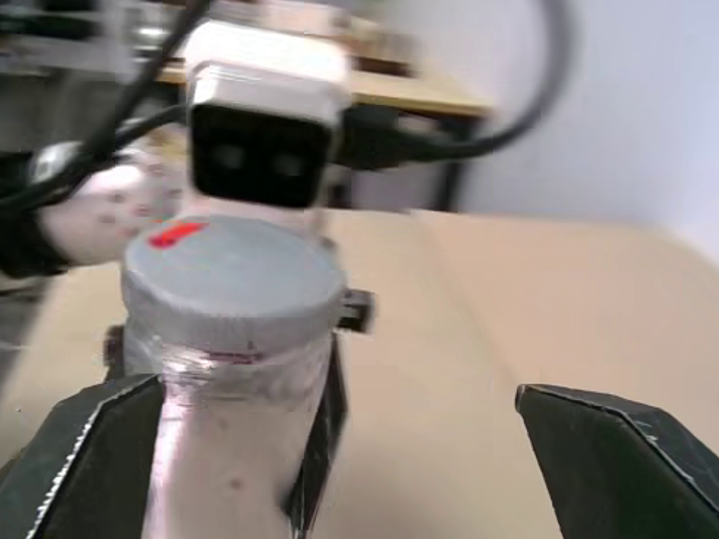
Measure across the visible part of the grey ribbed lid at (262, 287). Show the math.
Actual span ≈ 4.7 cm
Endpoints: (125, 275), (341, 295)
Span in the image = √((341 - 125)² + (295 - 275)²) = 217 px
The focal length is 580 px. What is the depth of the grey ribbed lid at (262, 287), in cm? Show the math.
Depth = focal length · actual span / span in the image = 580 · 4.7 / 217 = 12.6 cm
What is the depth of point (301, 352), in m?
0.127
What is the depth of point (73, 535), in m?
0.063
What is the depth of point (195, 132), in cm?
16.5
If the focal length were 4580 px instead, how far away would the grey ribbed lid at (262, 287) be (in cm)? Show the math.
Depth = focal length · actual span / span in the image = 4580 · 4.7 / 217 = 99.2 cm
